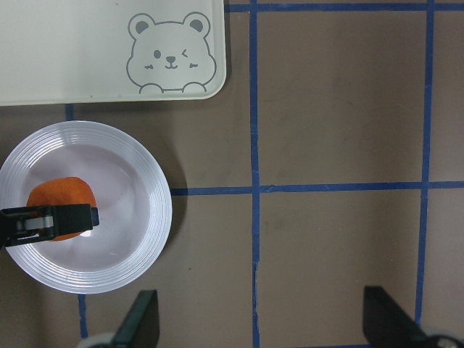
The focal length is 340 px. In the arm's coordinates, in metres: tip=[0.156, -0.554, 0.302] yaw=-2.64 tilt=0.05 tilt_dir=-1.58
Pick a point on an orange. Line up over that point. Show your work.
Orange: at (61, 191)
Spot straight below the gripper: (237, 206)
Offset right in the picture ≈ -0.204 m
Offset up in the picture ≈ 0.031 m
Picture right, in the arm's axes = (cos(yaw), sin(yaw)) = (cos(-2.64), sin(-2.64)) = (-0.877, -0.481)
Picture up, in the arm's axes = (-sin(yaw), cos(yaw)) = (0.481, -0.877)
Move = offset right × picture right + offset up × picture up = -0.204 × (-0.877, -0.481) + 0.031 × (0.481, -0.877) = (0.194, 0.071) m
Goal = tip + move = (0.156, -0.554) + (0.194, 0.071) = (0.350, -0.483) m
Distance to move = √(0.194² + 0.071²) = 0.207 m
Lined up already (within 0.02 m)? 0.207 ≥ 0.02, so no
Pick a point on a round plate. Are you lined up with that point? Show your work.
Round plate: at (97, 261)
Spot straight below the gripper: (237, 206)
Offset right in the picture ≈ -0.188 m
Offset up in the picture ≈ -0.068 m
Picture right, in the arm's axes = (cos(yaw), sin(yaw)) = (cos(-2.64), sin(-2.64)) = (-0.877, -0.481)
Picture up, in the arm's axes = (-sin(yaw), cos(yaw)) = (0.481, -0.877)
Move = offset right × picture right + offset up × picture up = -0.188 × (-0.877, -0.481) + (-0.068) × (0.481, -0.877) = (0.132, 0.150) m
Goal = tip + move = (0.156, -0.554) + (0.132, 0.150) = (0.288, -0.404) m
Distance to move = √(0.132² + 0.150²) = 0.200 m
Lined up (within 0.02 m)? 0.200 ≥ 0.02, so no
